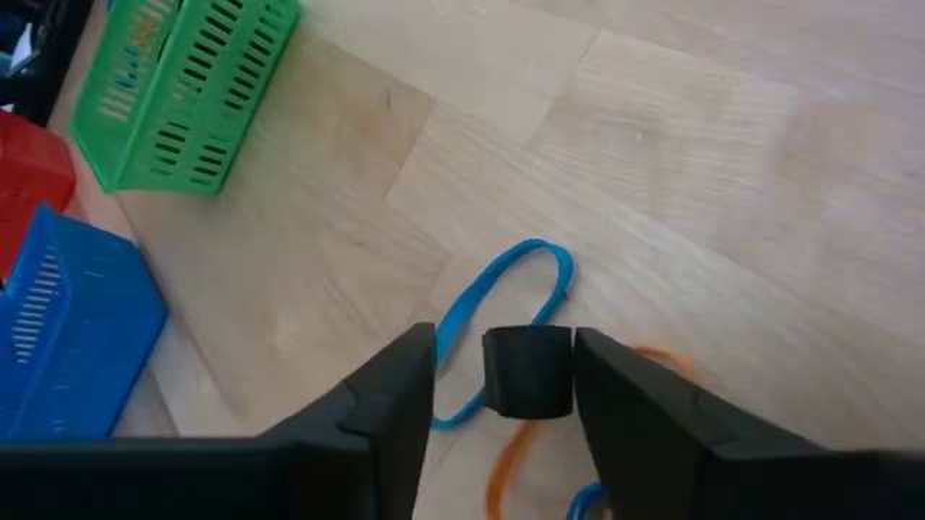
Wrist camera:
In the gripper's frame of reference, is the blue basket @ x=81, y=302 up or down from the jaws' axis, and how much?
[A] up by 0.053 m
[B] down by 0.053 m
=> B
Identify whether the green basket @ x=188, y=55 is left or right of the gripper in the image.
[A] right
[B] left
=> B
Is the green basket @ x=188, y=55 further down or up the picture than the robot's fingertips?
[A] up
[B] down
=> A
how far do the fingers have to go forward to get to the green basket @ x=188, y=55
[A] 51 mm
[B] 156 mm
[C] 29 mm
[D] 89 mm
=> B
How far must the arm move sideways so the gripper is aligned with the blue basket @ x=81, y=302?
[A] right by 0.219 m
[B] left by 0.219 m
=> B
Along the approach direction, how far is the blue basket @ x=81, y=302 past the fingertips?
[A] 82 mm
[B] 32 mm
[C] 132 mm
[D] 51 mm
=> C
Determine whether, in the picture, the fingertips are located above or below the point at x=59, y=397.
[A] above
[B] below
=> A
